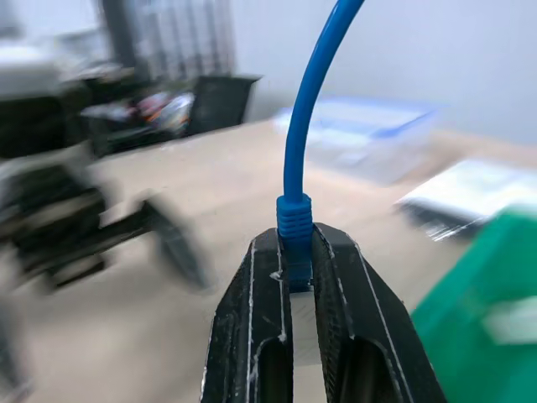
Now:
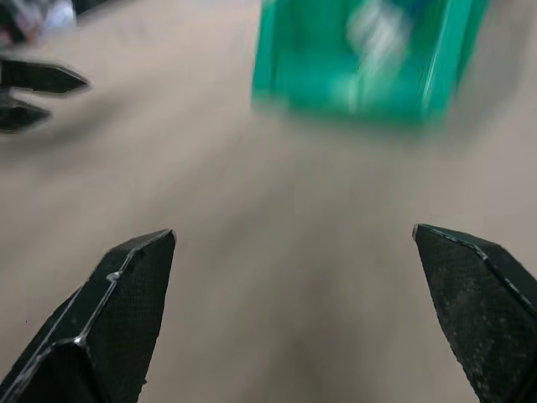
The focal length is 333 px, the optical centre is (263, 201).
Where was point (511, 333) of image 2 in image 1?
on the gripper
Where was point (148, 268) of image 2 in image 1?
on the gripper
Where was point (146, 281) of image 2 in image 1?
on the gripper
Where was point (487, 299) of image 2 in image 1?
on the gripper
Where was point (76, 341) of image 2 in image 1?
on the gripper
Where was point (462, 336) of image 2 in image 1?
on the gripper
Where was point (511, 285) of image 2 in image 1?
on the gripper
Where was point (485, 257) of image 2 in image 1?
on the gripper
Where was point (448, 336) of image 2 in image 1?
on the gripper
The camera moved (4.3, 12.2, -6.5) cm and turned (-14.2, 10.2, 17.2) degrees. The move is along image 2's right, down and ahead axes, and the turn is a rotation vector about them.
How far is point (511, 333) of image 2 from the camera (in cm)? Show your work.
Match in image 1: it moves with the camera, so can't triangulate
Estimated depth ≈ 6.2 cm
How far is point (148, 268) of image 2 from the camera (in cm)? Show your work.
Match in image 1: it moves with the camera, so can't triangulate
Estimated depth ≈ 8.0 cm
